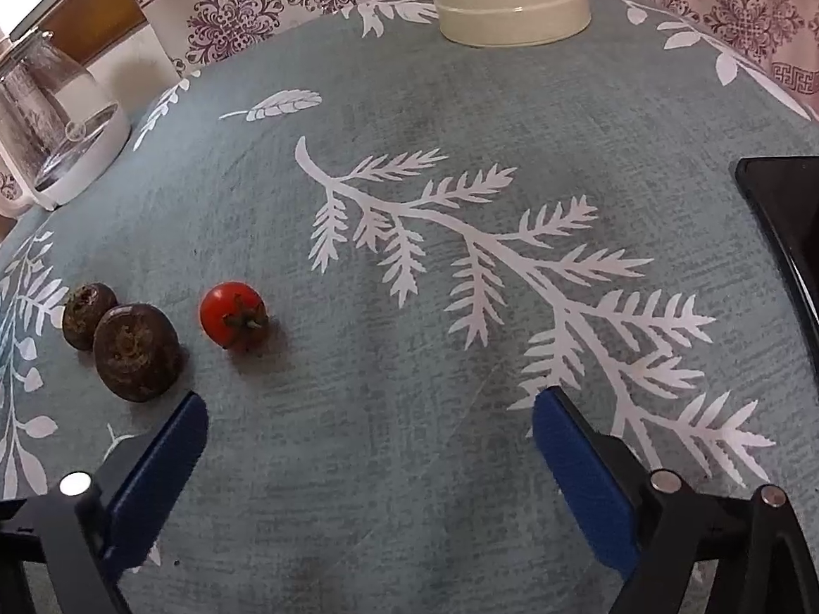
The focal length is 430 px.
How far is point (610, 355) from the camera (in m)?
0.116
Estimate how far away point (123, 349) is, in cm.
16.4
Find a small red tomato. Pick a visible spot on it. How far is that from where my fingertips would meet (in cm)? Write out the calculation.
Where the fingertips would meet: at (372, 391), depth ≈ 12.9 cm
Small red tomato: at (233, 313), depth ≈ 15.8 cm
Forward = object depth - fingertip depth = 15.8 - 12.9 = 2.9 cm
Right of the fingertips ≈ -5.2 cm
Down from the fingertips ≈ -2.1 cm
Total distance = √(forward² + right² + down²) = √(2.9² + (-5.2)² + (-2.1)²) = 6.3 cm
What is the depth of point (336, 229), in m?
0.194
